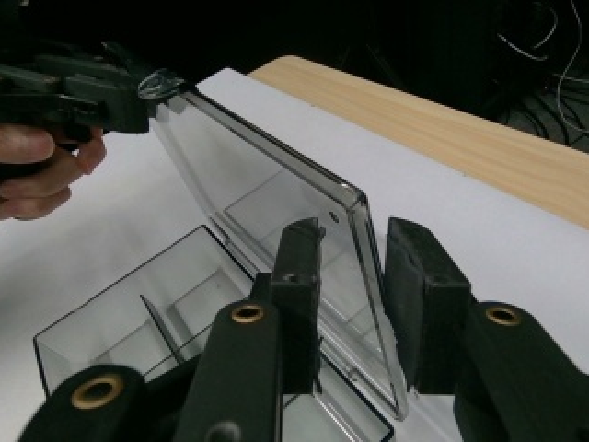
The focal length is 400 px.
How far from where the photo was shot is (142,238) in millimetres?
361

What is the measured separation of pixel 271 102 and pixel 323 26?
0.86 m

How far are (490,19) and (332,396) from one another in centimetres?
121.6

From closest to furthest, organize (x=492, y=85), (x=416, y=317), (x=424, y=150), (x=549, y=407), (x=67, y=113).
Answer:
(x=549, y=407), (x=416, y=317), (x=67, y=113), (x=424, y=150), (x=492, y=85)

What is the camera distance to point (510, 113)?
1.32 m

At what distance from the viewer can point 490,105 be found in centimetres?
125.9

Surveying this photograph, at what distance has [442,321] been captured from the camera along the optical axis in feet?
0.24

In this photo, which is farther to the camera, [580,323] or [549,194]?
[549,194]

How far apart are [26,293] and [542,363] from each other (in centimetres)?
39.8

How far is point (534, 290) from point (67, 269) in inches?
14.35

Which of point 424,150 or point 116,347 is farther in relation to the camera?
point 424,150

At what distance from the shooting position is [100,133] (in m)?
0.27

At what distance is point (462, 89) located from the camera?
127.3 cm

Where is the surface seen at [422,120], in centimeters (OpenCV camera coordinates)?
(13.3, -10.4, 40.9)

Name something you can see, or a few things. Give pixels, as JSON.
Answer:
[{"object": "raised lid", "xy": [291, 197]}]

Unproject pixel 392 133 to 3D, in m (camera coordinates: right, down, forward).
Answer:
(0.102, -0.090, 0.408)

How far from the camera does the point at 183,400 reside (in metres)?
0.07

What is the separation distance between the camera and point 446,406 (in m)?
0.20
